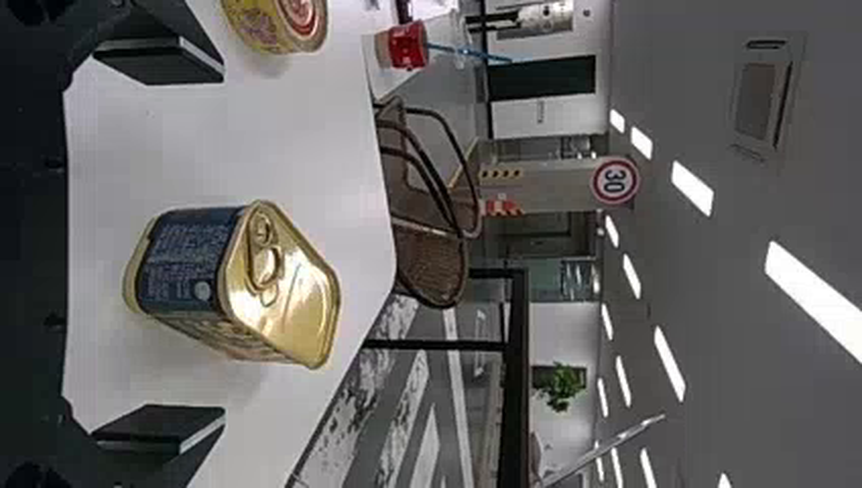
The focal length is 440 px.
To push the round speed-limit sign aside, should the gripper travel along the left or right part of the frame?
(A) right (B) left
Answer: (A)
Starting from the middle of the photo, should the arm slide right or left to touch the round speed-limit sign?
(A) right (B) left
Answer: (A)
